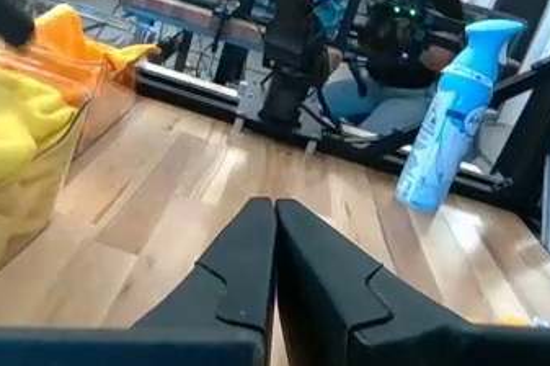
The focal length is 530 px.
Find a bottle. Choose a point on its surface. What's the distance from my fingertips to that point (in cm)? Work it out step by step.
Where the fingertips would meet: pixel (279, 227), depth ≈ 11.0 cm
Bottle: pixel (461, 102), depth ≈ 61.0 cm
Forward = object depth − fingertip depth = 61.0 − 11.0 = 50.0 cm
Right of the fingertips ≈ 25.7 cm
Down from the fingertips ≈ -5.7 cm
Straight-line distance = √(forward² + right² + down²) = √(50.0² + 25.7² + (-5.7)²) = 56.5 cm
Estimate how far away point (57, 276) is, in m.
0.364
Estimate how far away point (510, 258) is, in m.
0.609
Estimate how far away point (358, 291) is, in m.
0.068
